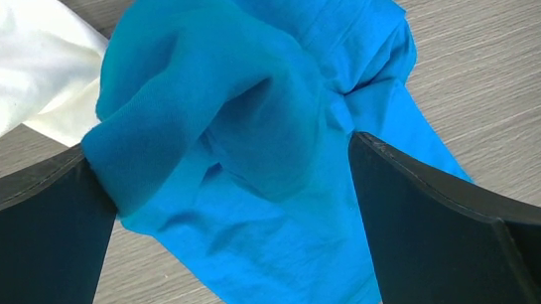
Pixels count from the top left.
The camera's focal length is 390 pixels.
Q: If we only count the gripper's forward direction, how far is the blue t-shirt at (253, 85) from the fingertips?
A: roughly 16 millimetres
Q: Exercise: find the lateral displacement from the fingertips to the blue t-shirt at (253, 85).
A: 6 millimetres to the right
